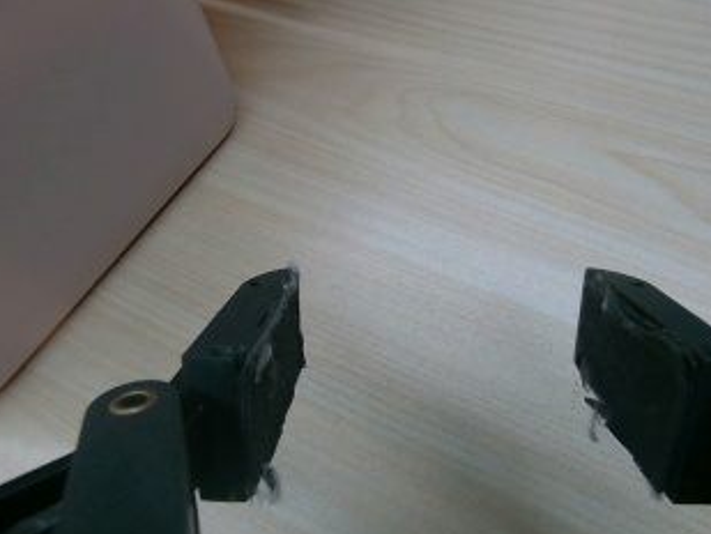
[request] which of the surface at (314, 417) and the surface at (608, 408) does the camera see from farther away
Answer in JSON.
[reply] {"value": "surface at (314, 417)"}
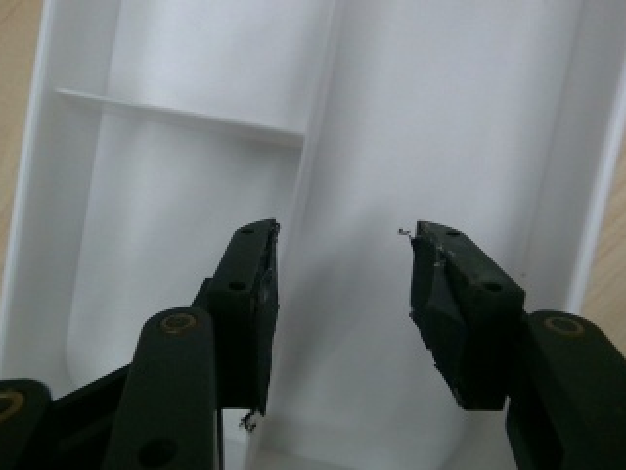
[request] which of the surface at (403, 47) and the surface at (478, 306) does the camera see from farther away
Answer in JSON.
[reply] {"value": "surface at (403, 47)"}
